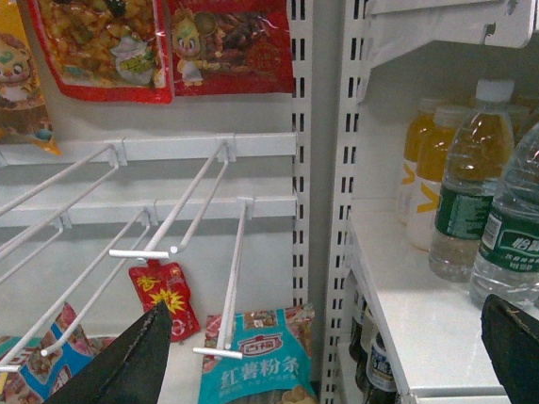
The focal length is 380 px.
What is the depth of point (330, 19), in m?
0.487
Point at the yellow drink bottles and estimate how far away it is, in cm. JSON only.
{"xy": [423, 174], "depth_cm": 46.1}
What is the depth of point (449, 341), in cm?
36.4
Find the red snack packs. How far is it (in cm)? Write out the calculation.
Pixel: (230, 42)
Edges: (171, 48), (290, 44)
Size in the image = sqrt((290 - 171)**2 + (48 - 44)**2) = 119 px
Actual size ~ 13.9 cm
Distance = focal length * actual size / size in the image = 380 * 13.9 / 119 = 44.4 cm
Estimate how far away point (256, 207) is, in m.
0.566
